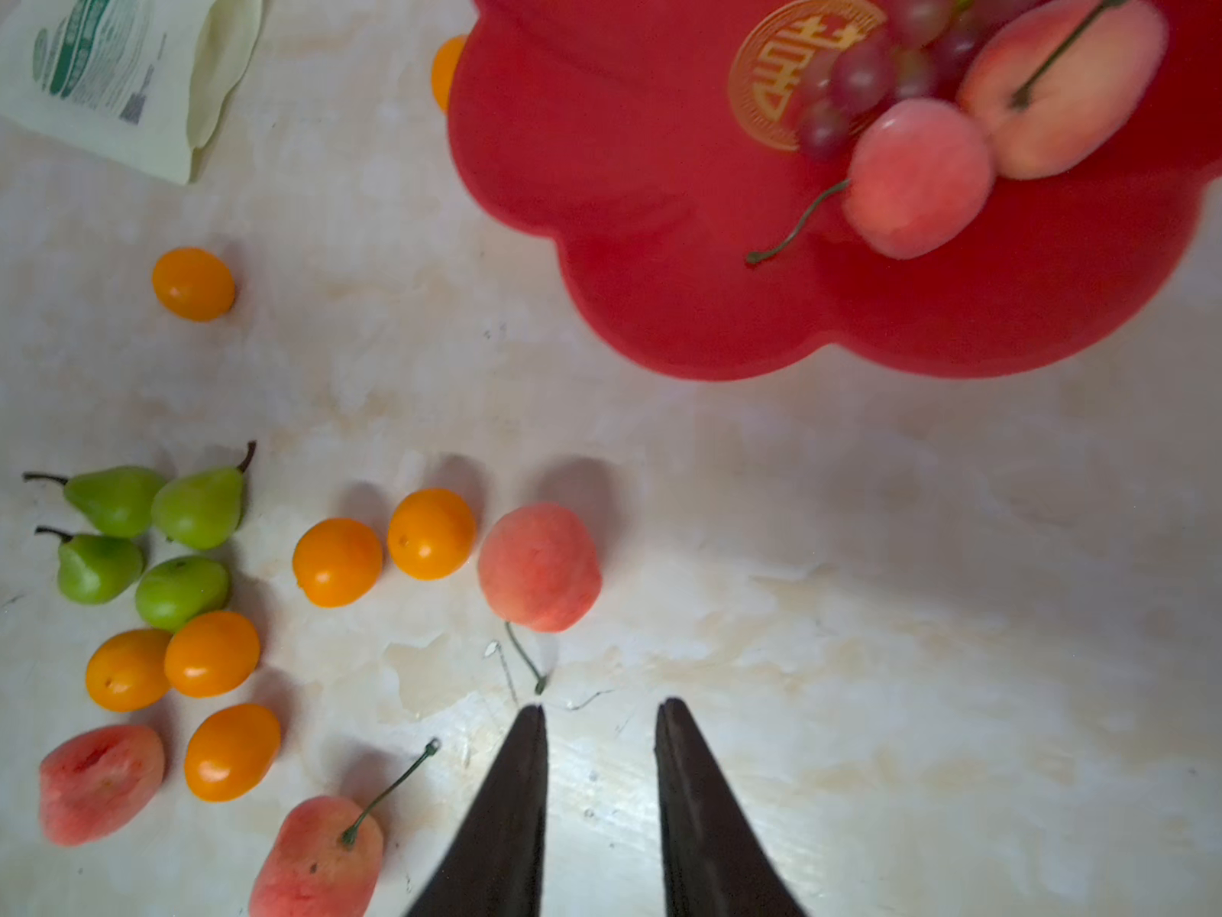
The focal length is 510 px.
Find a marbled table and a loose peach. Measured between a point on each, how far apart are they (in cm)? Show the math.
Marbled table: at (919, 556), depth ≈ 16.8 cm
Loose peach: at (538, 568), depth ≈ 16.2 cm
Offset in the image plane ≈ 12.4 cm
Depth offset = 16.8 - 16.2 = 0.6 cm
Total distance = sqrt(offset in the image plane^2 + depth offset^2) = sqrt(12.4^2 + 0.6^2) = 12.4 cm
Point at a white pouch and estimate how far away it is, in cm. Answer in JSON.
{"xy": [117, 71], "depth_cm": 29.3}
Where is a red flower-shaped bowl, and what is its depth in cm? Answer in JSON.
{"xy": [680, 238], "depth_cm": 19.2}
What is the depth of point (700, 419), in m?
0.193
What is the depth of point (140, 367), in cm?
27.6
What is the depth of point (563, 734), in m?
0.192
